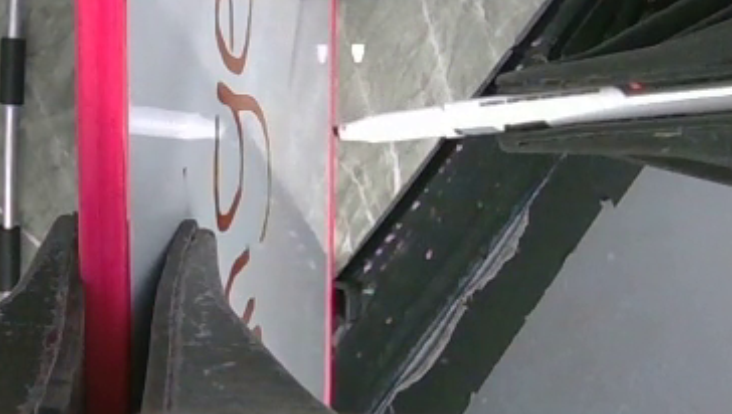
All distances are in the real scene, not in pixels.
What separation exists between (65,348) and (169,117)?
0.156 feet

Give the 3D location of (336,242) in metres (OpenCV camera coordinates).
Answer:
(-0.016, 0.017, 0.447)

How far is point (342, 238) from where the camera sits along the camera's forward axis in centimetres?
44.9

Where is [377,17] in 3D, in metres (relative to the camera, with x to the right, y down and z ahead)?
(0.004, -0.094, 0.437)

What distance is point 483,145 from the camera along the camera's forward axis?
496 millimetres

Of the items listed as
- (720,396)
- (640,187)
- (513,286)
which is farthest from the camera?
(720,396)

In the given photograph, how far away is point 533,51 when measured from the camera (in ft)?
1.672

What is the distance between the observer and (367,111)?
44.3cm

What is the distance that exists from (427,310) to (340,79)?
14.0cm

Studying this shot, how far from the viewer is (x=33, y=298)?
0.334ft

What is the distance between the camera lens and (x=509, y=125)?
247 mm

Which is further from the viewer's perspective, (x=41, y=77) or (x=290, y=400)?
(x=41, y=77)

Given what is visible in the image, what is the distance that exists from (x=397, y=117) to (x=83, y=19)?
0.155m

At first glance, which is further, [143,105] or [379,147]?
[379,147]

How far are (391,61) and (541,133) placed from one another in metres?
0.211

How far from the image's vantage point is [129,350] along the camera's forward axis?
0.109 meters

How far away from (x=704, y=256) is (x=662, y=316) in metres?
0.054

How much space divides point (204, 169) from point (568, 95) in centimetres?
12.2

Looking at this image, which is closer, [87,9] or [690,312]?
[87,9]

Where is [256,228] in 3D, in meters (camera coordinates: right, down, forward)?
(-0.026, 0.005, 0.204)

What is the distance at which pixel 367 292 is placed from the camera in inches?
18.26

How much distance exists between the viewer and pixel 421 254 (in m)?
0.482

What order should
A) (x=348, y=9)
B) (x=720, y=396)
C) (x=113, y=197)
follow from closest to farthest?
(x=113, y=197) < (x=348, y=9) < (x=720, y=396)
